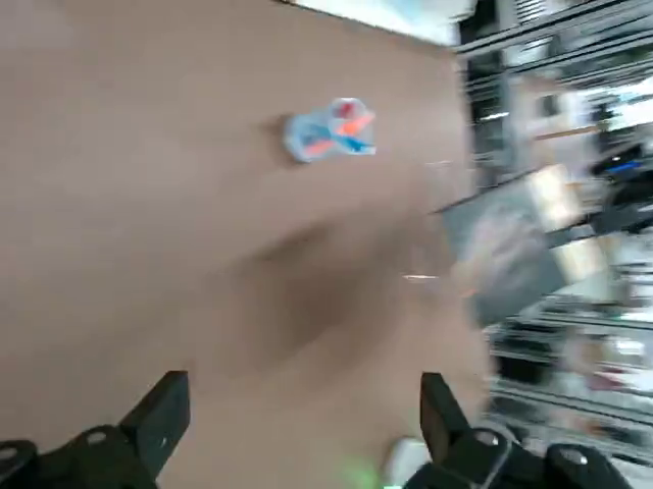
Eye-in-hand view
**Question:** How much more distant from the viewpoint is pixel (270, 363) than pixel (200, 261), in centimetres? Number only.
**Answer:** 9.3

**Question:** Nearer to camera: pixel (201, 304), or pixel (8, 193)?
**Answer:** pixel (8, 193)

**Question:** What's the distance from my viewpoint to pixel (248, 361), in centimetres? Number only.
**Answer:** 58.2

**Question:** Distance of pixel (526, 30) from the lens, in centimetres? Number only.
**Answer:** 109.7

**Question:** Give an estimate of the distance between pixel (526, 30) and pixel (270, 363). (in centimetres) Number only.
**Answer:** 113.0

